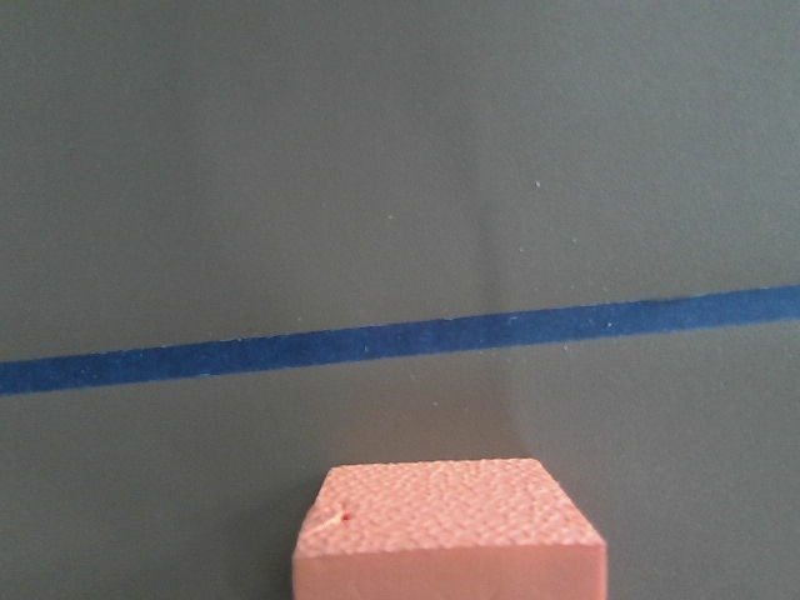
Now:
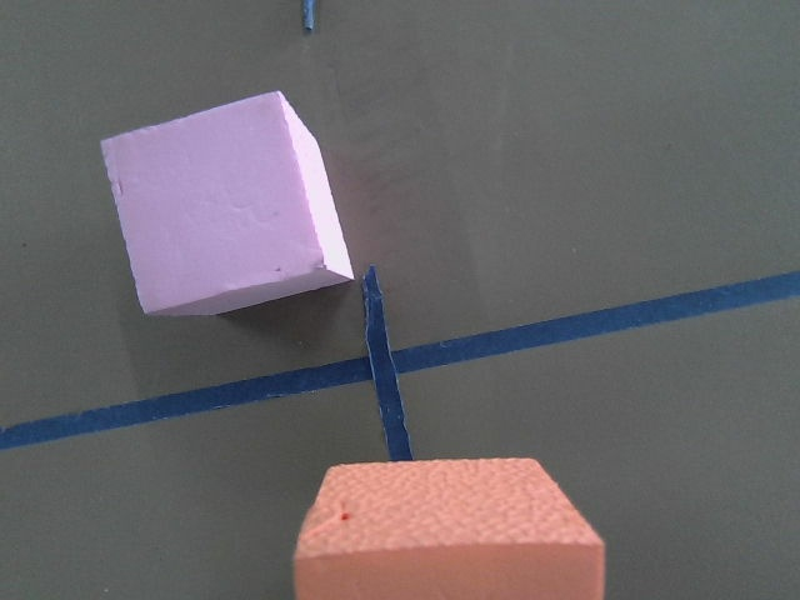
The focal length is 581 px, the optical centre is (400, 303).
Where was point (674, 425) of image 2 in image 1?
[27, 536]
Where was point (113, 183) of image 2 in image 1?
out of view
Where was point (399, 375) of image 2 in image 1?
out of view
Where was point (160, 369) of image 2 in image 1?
out of view
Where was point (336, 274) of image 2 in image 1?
out of view
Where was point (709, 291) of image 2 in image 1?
[96, 358]
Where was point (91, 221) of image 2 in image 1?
out of view
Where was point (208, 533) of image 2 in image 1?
out of view
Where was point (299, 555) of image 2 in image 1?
on the gripper
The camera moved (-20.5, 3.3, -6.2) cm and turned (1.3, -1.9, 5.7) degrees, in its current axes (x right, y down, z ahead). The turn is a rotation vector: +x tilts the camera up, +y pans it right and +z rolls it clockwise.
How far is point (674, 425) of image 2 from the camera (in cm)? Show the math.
In image 1: (27, 536)
Lens distortion: small
Corrected for the turn = (27, 536) rotated by (-1.3, 1.9, -5.7) degrees = (75, 581)
Disparity in x = 75 - 674 = -599 px
Pixels from centre = 75 - 400 = -325 px
Depth = (focal length × move right - pixels from centre × move ahead) / disparity = (581 × (-20.5) - (-325) × (-6.2)) / (-599) = (-11910.5 - 2015) / (-599) = -13925.5 / (-599) = 23.2 cm
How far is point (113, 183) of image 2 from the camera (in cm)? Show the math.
In image 1: out of view, so can't triangulate
Estimated depth ≈ 18.9 cm
